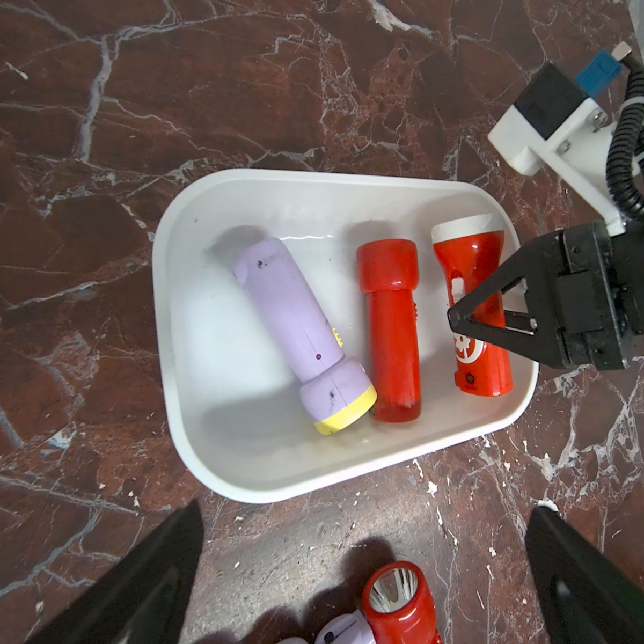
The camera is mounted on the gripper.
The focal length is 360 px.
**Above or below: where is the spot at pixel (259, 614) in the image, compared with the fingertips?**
below

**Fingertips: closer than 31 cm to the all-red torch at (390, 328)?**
yes

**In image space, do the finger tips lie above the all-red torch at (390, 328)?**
no

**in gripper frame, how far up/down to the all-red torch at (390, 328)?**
3.2 cm down

